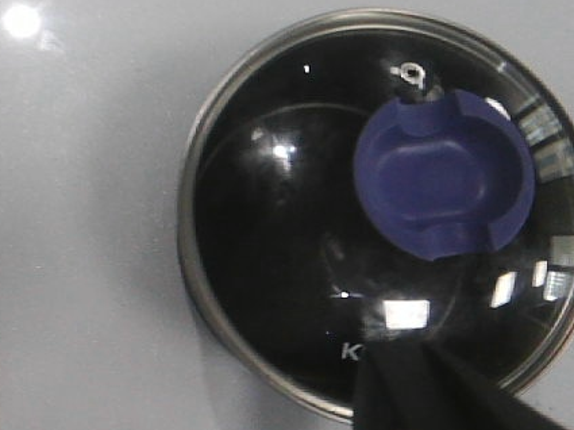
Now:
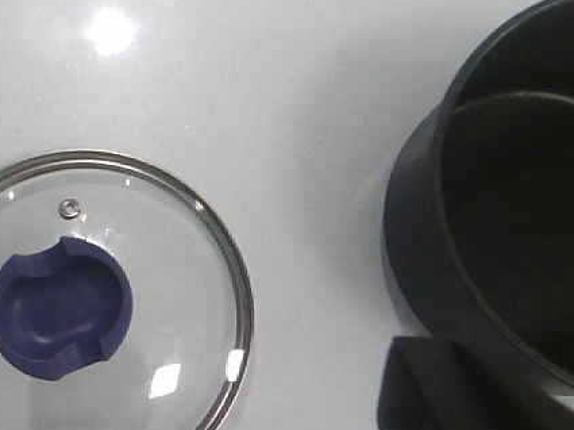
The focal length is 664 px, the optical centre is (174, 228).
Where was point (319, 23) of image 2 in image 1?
[115, 31]
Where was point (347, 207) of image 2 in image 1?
[145, 219]
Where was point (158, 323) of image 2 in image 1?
out of view
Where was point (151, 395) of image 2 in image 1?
out of view
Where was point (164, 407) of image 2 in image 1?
out of view
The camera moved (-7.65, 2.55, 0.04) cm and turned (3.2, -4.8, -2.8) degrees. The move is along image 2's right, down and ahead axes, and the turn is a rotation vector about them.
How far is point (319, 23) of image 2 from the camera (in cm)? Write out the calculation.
Same point in image 1: (115, 31)
Lens distortion: small
Without the rotation = (115, 31) rotated by (-3.2, 4.8, 2.8) degrees = (180, 70)
Disparity in x = 180 − 319 = -139 px
Pixels from centre = 180 − 174 = 6 px
Depth = (focal length × move right − pixels from centre × move ahead) ÷ disparity = (664 × (-7.65) − 6 × 0.04) ÷ (-139) = (-5079.6 − 0.24) ÷ (-139) = -5079.84 ÷ (-139) = 36.5 cm
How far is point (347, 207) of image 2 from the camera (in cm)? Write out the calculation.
Same point in image 1: (145, 219)
Lens distortion: small
Without the rotation = (145, 219) rotated by (-3.2, 4.8, 2.8) degrees = (200, 256)
Disparity in x = 200 − 347 = -147 px
Pixels from centre = 200 − 174 = 26 px
Depth = (focal length × move right − pixels from centre × move ahead) ÷ disparity = (664 × (-7.65) − 26 × 0.04) ÷ (-147) = (-5079.6 − 1.04) ÷ (-147) = -5080.64 ÷ (-147) = 34.6 cm
